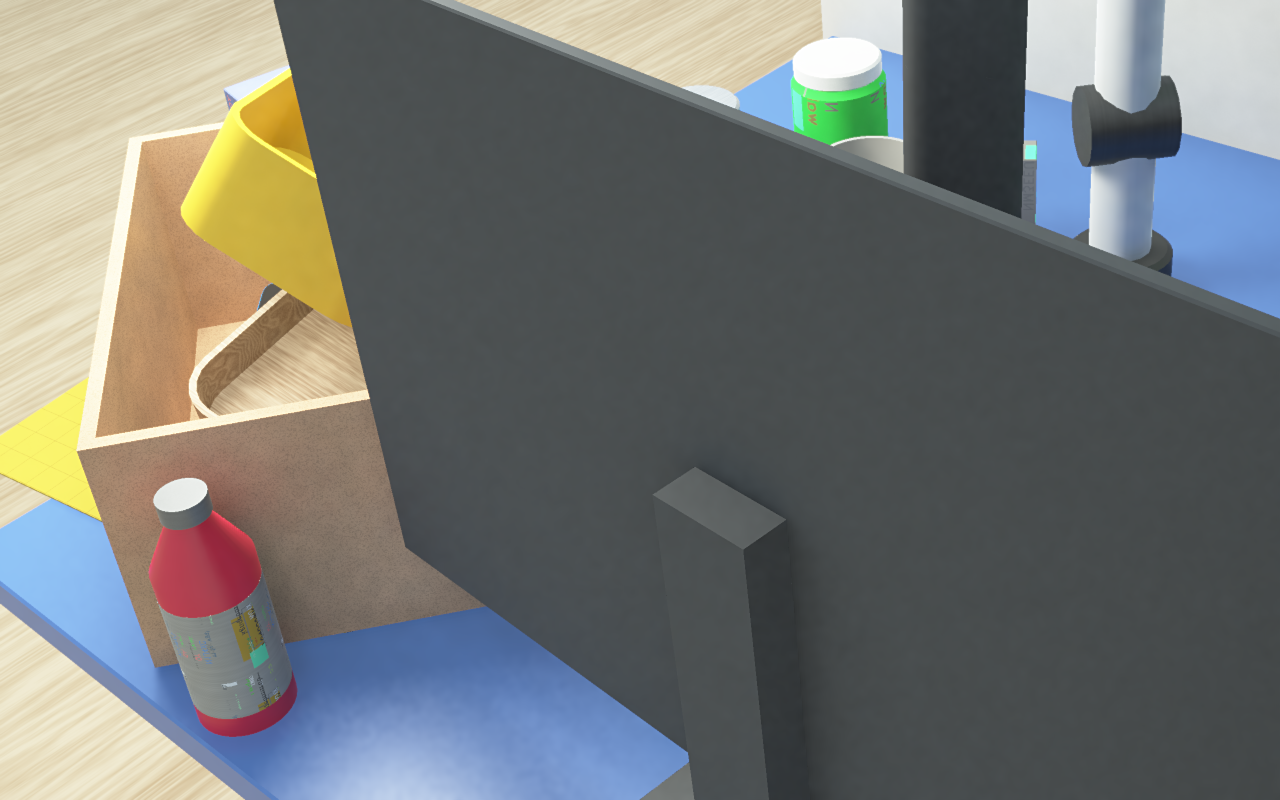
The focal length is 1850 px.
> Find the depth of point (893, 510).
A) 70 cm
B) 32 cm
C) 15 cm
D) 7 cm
A
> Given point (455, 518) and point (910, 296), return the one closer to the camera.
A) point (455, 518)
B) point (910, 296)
B
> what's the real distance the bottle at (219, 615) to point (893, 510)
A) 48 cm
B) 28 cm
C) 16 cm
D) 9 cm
A
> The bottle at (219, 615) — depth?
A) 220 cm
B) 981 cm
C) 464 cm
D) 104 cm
D
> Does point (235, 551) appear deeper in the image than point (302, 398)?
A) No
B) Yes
A
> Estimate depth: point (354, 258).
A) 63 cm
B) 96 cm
B
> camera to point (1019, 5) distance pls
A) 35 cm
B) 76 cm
B
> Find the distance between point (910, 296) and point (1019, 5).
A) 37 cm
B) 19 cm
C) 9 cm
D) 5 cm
B
